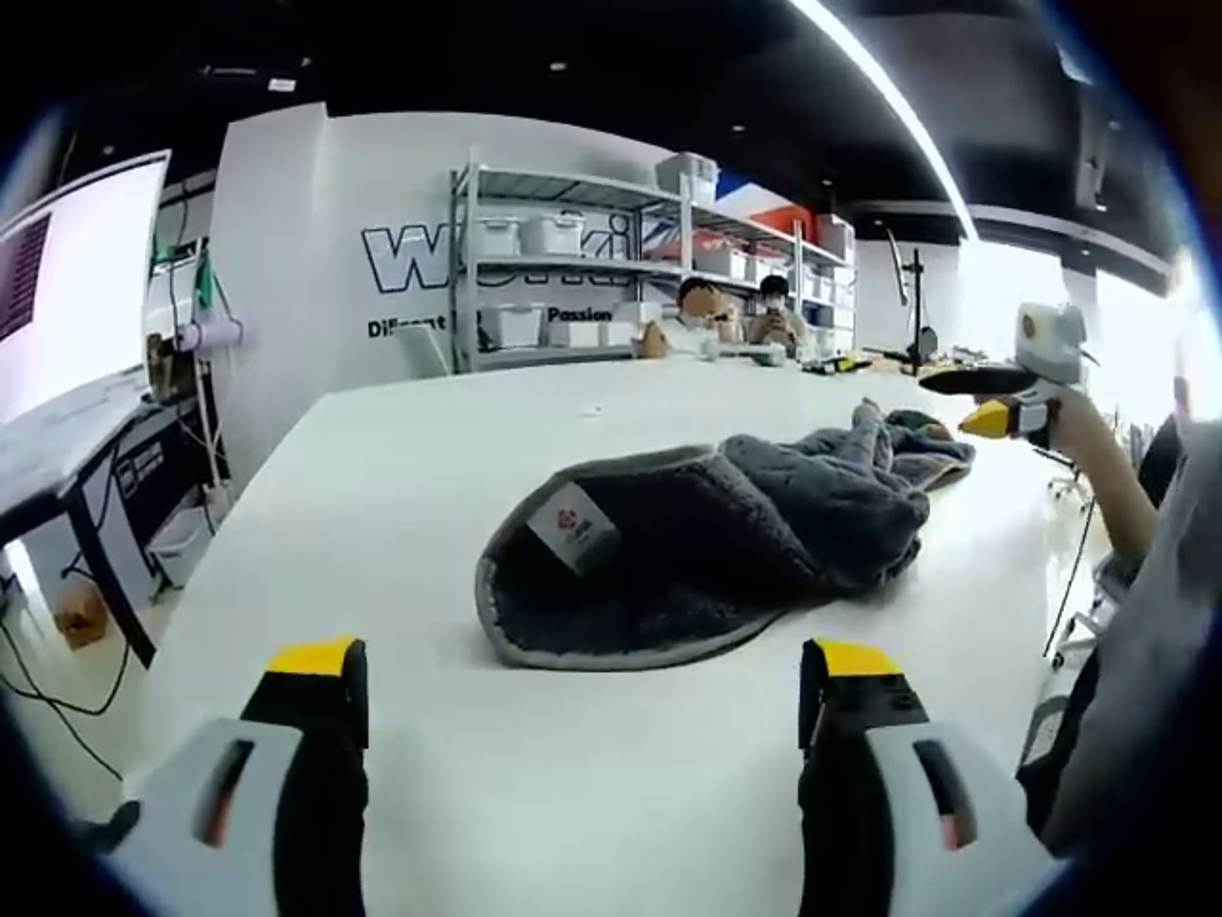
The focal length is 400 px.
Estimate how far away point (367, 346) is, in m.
2.207
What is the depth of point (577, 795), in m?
0.099
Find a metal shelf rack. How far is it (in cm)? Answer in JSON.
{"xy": [478, 176], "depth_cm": 175.8}
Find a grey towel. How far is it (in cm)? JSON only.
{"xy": [739, 533], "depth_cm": 17.7}
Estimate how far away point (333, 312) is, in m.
1.993
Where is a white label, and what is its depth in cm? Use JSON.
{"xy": [569, 524], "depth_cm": 18.6}
